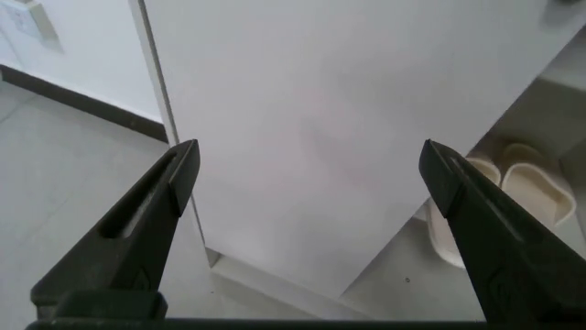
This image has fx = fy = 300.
(1) In terms of depth, which comes first from the camera: the spot at pixel (541, 121) or the spot at pixel (459, 231)?
Solution: the spot at pixel (459, 231)
(2) In terms of depth, which comes first from the camera: the spot at pixel (93, 259) or the spot at pixel (344, 79)?
Solution: the spot at pixel (93, 259)
(3) In terms of depth, which comes first from the camera: the spot at pixel (335, 93) or the spot at pixel (387, 199)?
Solution: the spot at pixel (335, 93)
